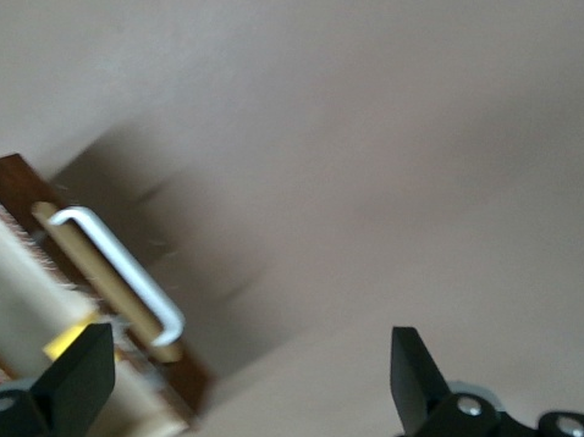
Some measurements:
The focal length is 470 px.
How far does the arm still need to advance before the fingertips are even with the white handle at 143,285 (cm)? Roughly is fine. 29 centimetres.
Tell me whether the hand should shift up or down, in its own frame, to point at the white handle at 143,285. Down.
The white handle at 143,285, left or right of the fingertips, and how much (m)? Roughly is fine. Left 0.13 metres.
